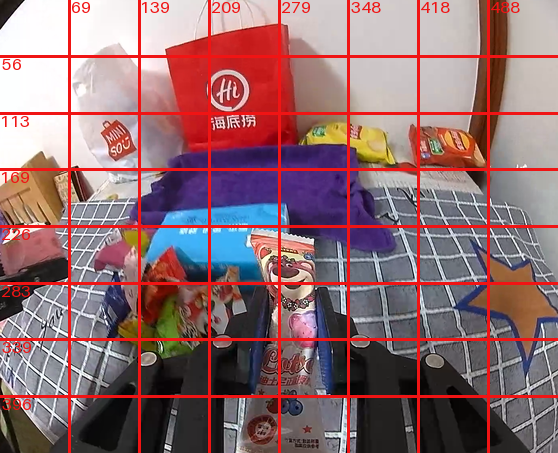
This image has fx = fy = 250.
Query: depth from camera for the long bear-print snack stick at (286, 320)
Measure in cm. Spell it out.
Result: Ten centimetres
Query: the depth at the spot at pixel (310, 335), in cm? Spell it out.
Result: Ten centimetres
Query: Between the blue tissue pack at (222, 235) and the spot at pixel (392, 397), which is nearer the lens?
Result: The spot at pixel (392, 397)
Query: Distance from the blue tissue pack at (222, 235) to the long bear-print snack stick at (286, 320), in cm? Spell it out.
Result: Sixteen centimetres
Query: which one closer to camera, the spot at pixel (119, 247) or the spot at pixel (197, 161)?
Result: The spot at pixel (119, 247)
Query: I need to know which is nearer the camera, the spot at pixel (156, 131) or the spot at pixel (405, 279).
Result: The spot at pixel (405, 279)
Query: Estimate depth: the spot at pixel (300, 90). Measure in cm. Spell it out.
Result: Forty-nine centimetres
